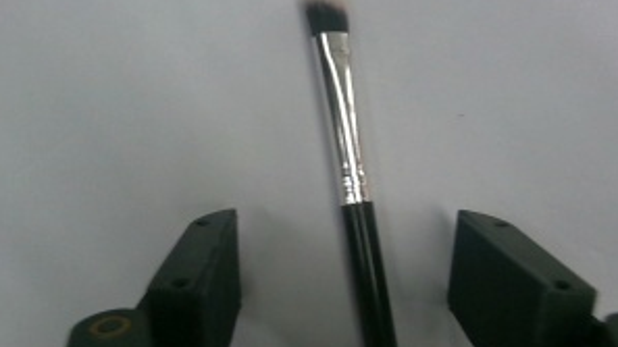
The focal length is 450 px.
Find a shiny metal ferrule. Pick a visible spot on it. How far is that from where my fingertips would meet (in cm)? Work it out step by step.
Where the fingertips would meet: at (340, 252), depth ≈ 11.2 cm
Shiny metal ferrule: at (331, 42), depth ≈ 11.0 cm
Ahead = object depth − fingertip depth = 11.0 − 11.2 = -0.2 cm
Right of the fingertips ≈ -0.2 cm
Down from the fingertips ≈ -5.1 cm
Straight-line distance = √(ahead² + right² + down²) = √((-0.2)² + (-0.2)² + (-5.1)²) = 5.1 cm
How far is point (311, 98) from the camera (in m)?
0.110
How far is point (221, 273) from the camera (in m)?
0.077
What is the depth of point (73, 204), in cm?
10.9
